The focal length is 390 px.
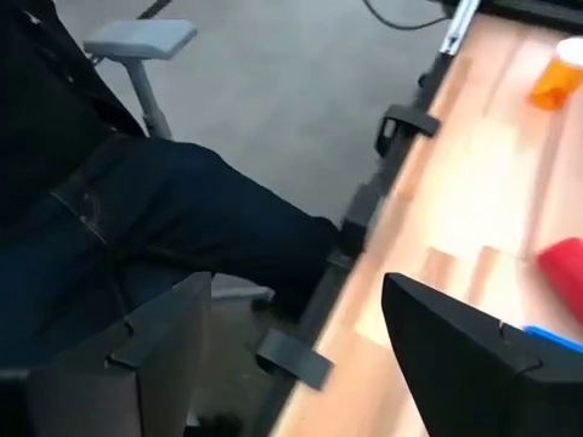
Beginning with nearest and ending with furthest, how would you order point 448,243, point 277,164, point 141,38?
point 448,243 → point 141,38 → point 277,164

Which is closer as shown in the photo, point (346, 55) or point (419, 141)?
point (419, 141)

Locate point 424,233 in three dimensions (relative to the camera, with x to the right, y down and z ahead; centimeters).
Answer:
(13.0, 1.5, 39.9)

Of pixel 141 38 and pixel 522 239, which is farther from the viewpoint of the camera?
pixel 141 38

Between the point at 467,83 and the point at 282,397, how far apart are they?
44.1cm

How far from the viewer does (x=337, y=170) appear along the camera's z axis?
62.06 inches

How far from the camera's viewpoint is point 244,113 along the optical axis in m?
1.731

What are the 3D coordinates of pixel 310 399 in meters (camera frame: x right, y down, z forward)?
(0.015, 0.144, 0.313)

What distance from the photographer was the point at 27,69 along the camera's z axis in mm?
483

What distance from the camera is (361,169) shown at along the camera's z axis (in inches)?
62.28

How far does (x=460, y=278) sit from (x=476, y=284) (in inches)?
0.55

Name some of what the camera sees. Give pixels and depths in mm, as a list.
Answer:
- bottle (564, 71): 460 mm

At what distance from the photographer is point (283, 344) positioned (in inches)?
12.79

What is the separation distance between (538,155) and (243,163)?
4.029ft

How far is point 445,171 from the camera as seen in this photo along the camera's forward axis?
44.1cm

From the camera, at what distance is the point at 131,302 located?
485mm

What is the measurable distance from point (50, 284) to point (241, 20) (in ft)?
6.643

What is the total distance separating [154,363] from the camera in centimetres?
6.5
